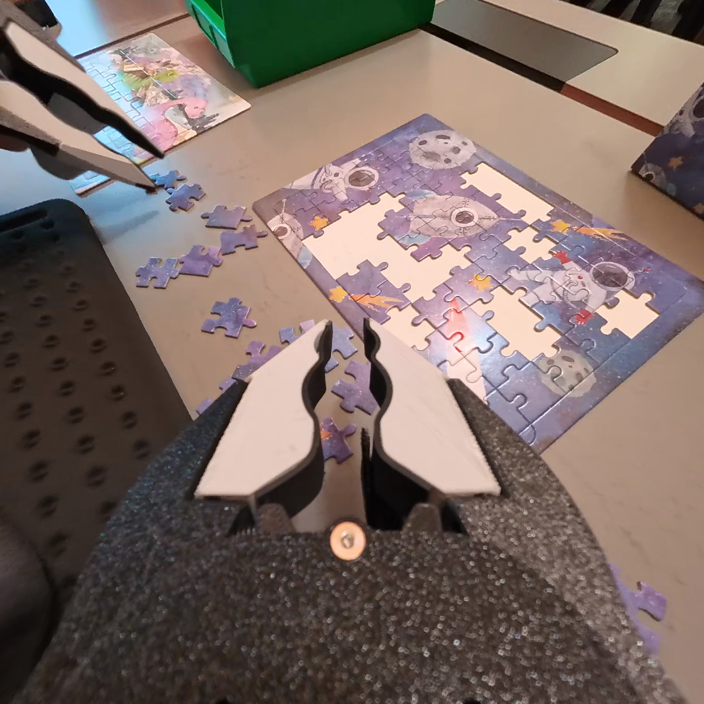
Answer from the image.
Q: distance from camera to the space jigsaw puzzle located at <476, 266> in inches? Answer in a sentence.
A: The distance from the camera to the space jigsaw puzzle located at <476, 266> is 9.0 inches.
Q: Is the tabletop located at <623, 491> in front of the green bin located at <323, 38>, as seen from the camera?
A: yes
Q: Work out whether point <679, 245> or point <494, 96> is the more distant one. Answer in a sentence.
A: When point <679, 245> and point <494, 96> are compared by camera distance, the farther is point <494, 96>.
